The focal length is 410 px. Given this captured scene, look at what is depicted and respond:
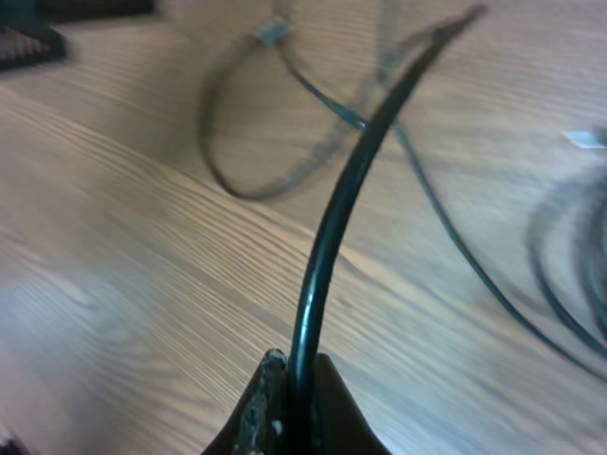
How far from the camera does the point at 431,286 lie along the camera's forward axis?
0.853 feet

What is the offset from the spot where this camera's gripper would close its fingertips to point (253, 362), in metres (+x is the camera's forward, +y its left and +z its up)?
(0.227, 0.040, -0.071)

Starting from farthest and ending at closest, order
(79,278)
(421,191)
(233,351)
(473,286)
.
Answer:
(79,278) → (233,351) → (421,191) → (473,286)

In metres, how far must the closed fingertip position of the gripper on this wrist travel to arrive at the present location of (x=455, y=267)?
0.185

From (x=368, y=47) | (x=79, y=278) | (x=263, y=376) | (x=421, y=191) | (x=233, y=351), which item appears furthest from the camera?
(x=79, y=278)

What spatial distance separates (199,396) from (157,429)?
0.061 meters

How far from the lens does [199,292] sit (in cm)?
35.5

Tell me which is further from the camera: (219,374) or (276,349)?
(219,374)

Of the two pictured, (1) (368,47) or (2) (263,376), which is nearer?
(2) (263,376)

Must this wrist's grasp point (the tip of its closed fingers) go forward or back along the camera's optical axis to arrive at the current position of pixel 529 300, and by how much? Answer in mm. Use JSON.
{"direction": "forward", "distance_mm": 137}

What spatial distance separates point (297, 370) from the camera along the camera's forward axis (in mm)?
80

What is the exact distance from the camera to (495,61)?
0.252m

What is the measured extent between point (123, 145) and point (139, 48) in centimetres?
10.2

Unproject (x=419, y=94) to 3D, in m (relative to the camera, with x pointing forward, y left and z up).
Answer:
(0.274, -0.078, 0.090)

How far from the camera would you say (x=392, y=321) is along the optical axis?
0.270 metres

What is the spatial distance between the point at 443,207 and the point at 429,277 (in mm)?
45

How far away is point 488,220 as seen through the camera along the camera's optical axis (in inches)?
9.71

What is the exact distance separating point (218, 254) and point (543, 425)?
10.02 inches

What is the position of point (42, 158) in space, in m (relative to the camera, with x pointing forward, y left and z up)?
(0.496, 0.317, 0.084)

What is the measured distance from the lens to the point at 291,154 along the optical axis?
0.320m

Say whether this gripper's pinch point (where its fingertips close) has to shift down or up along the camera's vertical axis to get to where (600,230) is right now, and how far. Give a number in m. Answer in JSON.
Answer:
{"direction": "up", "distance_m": 0.033}

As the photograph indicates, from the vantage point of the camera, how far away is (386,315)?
0.273m

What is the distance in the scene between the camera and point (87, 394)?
41.9 cm

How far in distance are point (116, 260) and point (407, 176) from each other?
30.0 cm

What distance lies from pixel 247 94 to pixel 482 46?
7.25 inches

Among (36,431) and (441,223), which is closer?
(441,223)

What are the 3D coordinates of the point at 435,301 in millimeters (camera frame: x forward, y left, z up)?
(258, -83, -47)
